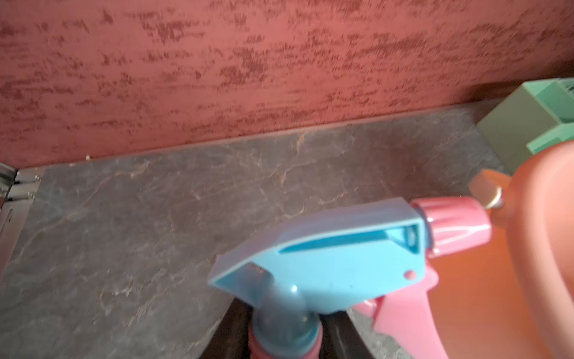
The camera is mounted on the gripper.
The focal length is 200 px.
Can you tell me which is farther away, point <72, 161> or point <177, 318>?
point <72, 161>

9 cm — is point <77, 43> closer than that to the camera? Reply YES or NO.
NO

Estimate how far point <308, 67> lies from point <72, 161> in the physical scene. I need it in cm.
about 42.0 cm

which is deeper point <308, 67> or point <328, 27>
point <308, 67>

